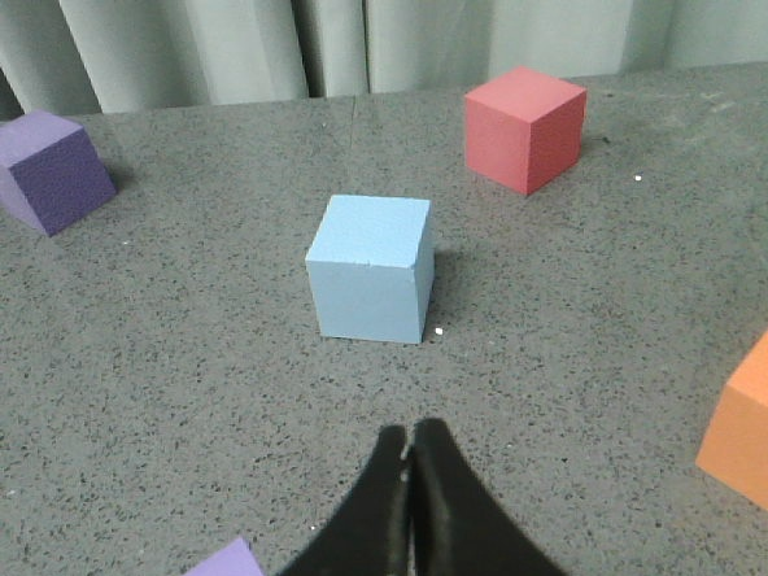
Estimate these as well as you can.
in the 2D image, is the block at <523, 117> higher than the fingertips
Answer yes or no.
yes

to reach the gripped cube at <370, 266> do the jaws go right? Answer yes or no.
no

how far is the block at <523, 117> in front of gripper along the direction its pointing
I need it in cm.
34 cm

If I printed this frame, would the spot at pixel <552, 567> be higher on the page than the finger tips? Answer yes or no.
no

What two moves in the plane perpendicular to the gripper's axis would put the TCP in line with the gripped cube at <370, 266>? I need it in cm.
3 cm to the left, 3 cm down

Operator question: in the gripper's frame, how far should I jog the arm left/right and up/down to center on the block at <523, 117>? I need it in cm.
7 cm to the right, 3 cm up

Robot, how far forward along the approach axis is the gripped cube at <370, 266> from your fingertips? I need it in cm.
22 cm

